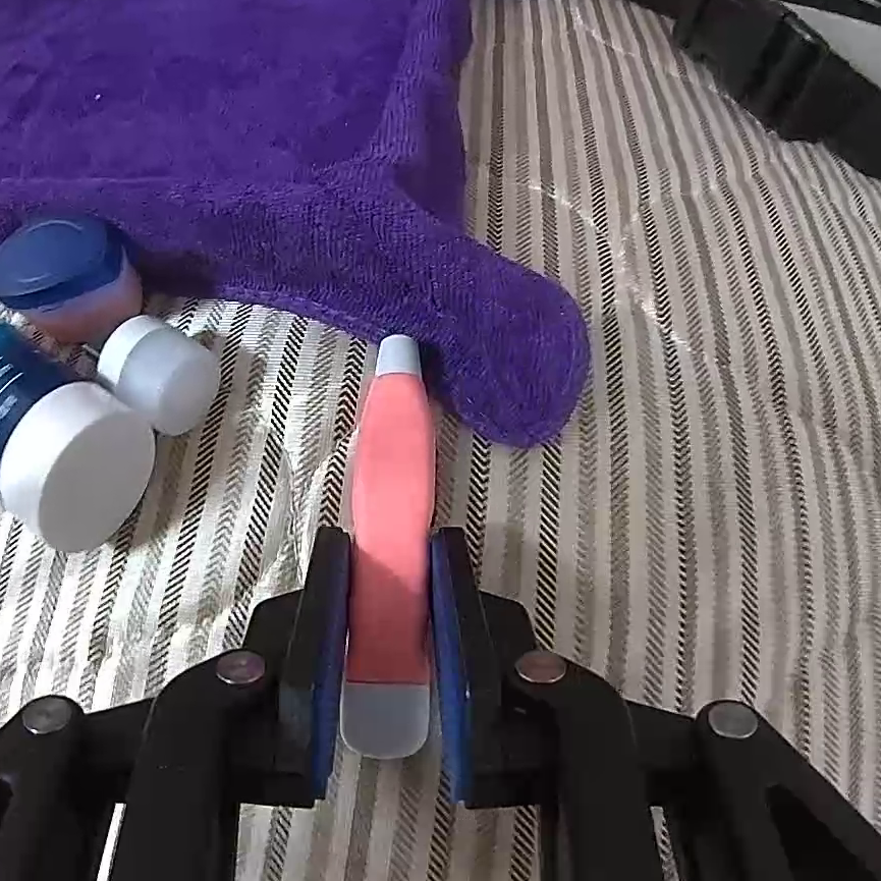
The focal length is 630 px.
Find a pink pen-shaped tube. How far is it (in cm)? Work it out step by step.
Position in the image: (391, 502)
Opposite edges: (351, 545), (429, 549)
Apparent size = √((429 - 351)² + (549 - 545)²) = 78 px
True size ≈ 1.4 cm
Depth = focal length · true size / apparent size = 630 · 1.4 / 78 = 11.3 cm
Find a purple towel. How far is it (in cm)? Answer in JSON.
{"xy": [174, 104], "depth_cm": 20.6}
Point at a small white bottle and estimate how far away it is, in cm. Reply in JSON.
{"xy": [159, 373], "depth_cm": 13.2}
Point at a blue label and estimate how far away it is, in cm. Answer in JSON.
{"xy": [10, 411], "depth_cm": 11.2}
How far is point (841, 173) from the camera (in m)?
0.190
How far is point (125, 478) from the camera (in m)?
0.129
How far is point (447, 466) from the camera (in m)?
0.139
